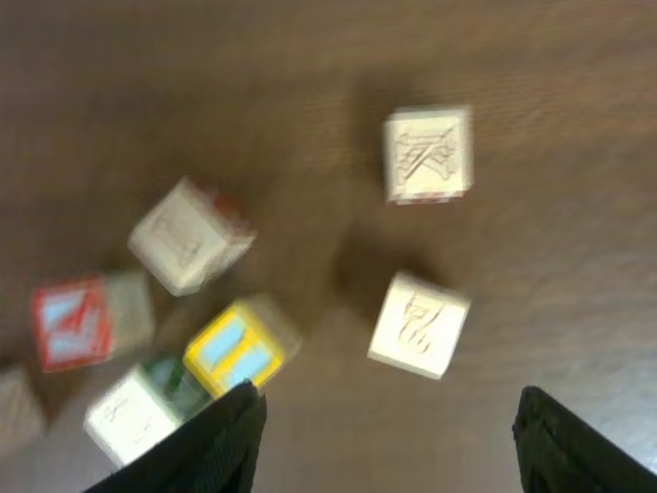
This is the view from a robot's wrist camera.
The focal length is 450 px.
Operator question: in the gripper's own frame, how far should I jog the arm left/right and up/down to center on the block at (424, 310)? Shift 0.6 inches right and 0.8 inches down.
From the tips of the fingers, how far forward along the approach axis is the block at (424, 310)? That'd be 2.8 inches.
